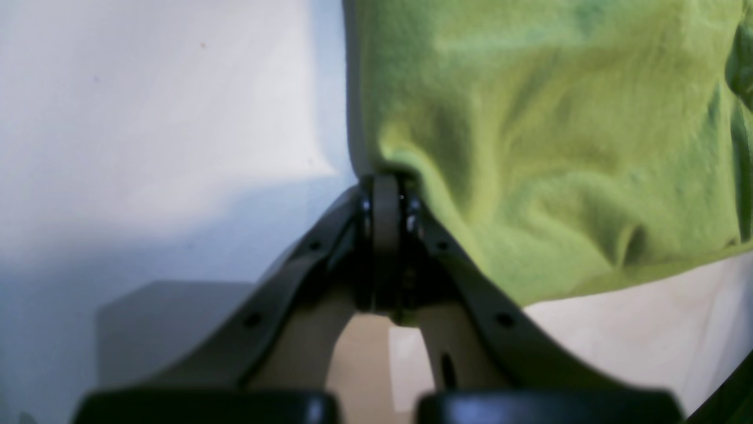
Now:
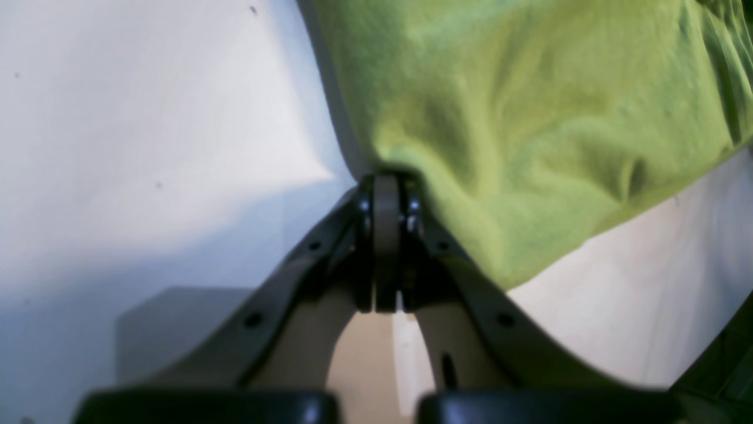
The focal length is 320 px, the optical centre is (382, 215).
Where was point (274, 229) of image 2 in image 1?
hidden
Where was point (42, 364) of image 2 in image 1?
[173, 304]
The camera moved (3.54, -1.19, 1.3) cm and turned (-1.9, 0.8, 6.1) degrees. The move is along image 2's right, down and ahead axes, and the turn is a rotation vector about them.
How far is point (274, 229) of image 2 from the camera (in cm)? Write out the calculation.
Same point in image 1: hidden, so can't triangulate
Estimated depth ≈ 11.9 cm
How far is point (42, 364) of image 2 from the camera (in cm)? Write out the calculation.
Same point in image 1: (173, 304)
Lens distortion: too large to triangulate
Estimated depth ≈ 9.7 cm
